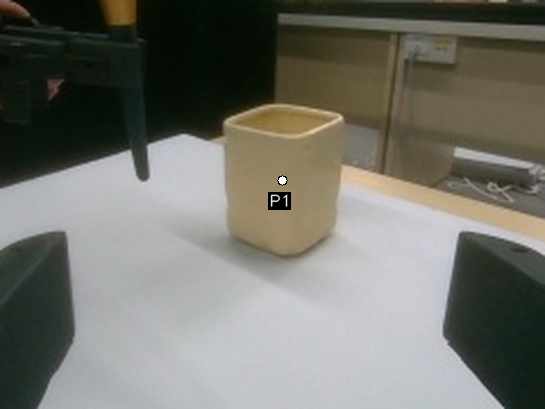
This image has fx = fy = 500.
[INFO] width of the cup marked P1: 0.096 m
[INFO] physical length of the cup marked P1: 0.139 m
